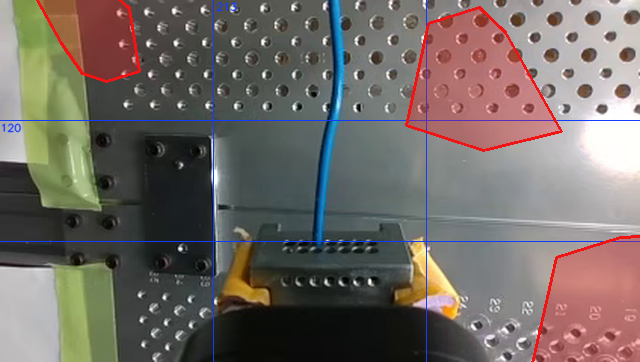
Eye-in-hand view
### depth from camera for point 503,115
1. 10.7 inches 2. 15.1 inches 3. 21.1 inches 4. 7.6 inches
1.

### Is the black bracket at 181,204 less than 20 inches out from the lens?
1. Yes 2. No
1.

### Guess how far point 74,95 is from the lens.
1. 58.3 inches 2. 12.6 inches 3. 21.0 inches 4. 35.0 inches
2.

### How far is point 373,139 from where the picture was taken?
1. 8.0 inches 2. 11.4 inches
2.

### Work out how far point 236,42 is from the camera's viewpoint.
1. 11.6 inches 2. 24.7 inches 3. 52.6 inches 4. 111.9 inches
1.

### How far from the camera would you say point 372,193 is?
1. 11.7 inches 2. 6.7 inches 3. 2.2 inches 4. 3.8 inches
1.

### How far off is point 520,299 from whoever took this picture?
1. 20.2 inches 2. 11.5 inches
2.

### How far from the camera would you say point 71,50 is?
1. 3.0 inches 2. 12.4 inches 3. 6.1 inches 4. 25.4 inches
2.

